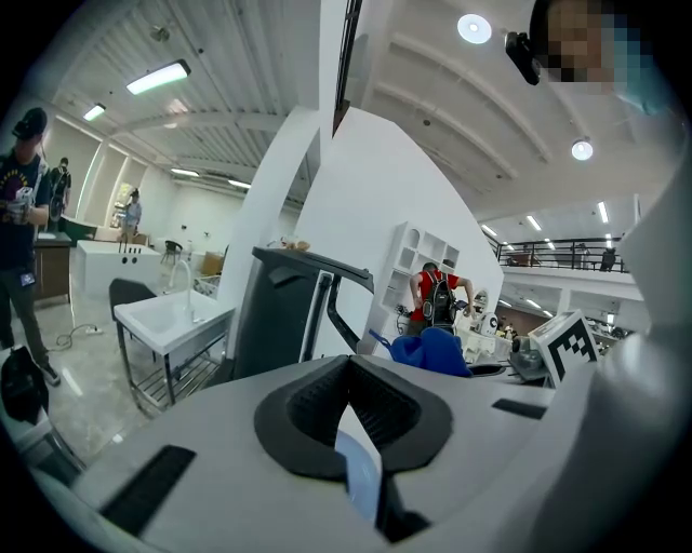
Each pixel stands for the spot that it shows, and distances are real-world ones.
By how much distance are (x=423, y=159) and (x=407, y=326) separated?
2.593 m

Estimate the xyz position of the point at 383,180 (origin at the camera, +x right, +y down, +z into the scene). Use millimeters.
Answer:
(529, -1363, 2118)

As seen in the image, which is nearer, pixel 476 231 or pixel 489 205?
pixel 476 231

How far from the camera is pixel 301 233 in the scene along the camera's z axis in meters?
2.022

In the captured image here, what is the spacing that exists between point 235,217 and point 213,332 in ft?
14.481

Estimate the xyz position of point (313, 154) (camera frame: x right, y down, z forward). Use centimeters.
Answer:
(-43.3, -157.5, 181.9)

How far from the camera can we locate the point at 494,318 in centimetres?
216.5

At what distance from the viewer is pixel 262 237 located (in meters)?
1.136

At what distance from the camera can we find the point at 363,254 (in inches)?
83.83

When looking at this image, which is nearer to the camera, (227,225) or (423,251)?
(423,251)

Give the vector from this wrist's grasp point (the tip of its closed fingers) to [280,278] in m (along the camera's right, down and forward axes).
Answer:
(-0.306, -0.043, 0.601)

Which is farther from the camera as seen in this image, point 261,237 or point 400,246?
point 400,246

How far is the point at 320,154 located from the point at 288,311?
2.020m

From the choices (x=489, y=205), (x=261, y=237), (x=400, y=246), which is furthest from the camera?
(x=489, y=205)

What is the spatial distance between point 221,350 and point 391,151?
3253 mm

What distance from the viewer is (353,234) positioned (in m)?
2.100

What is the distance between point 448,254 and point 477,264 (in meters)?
0.847

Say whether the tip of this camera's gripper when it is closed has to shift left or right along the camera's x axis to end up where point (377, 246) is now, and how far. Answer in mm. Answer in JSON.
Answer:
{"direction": "right", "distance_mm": 415}

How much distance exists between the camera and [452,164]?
4.301 m

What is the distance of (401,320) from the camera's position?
1662mm

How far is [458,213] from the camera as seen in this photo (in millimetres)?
2318

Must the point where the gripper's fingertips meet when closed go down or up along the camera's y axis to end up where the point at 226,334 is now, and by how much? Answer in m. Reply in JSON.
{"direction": "down", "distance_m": 0.408}

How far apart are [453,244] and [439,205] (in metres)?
0.657

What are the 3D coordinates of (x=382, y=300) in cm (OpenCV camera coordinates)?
(44.5, 31.3, 198.8)

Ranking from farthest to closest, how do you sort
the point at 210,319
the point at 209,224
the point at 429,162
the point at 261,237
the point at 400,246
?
the point at 209,224 → the point at 429,162 → the point at 400,246 → the point at 261,237 → the point at 210,319

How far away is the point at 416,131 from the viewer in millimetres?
3634

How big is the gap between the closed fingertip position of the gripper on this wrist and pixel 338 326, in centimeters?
73.6
